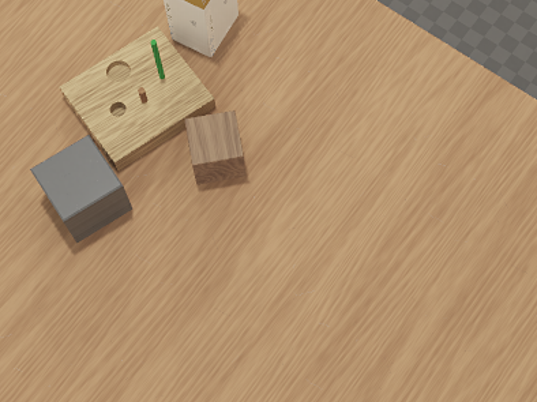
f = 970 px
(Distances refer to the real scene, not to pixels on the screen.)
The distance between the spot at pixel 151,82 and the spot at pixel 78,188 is 12 cm.
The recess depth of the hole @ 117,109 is 1 cm.
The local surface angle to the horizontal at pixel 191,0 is 90 degrees.
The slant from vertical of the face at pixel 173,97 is 90 degrees.
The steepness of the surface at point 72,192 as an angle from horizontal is 0 degrees.
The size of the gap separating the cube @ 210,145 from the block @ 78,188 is 5 cm.
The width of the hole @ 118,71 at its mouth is 2 cm.
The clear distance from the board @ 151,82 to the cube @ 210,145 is 1 cm.
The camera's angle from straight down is 21 degrees.
